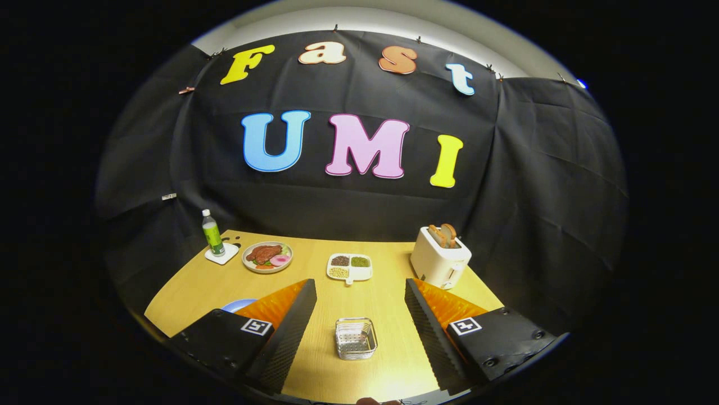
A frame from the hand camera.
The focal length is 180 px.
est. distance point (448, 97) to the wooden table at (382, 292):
99cm.
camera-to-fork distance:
Not in frame.
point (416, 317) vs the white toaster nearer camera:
Point (416, 317).
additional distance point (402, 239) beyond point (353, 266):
26cm.
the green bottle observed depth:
52cm.
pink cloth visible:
No.
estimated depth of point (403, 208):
82cm.
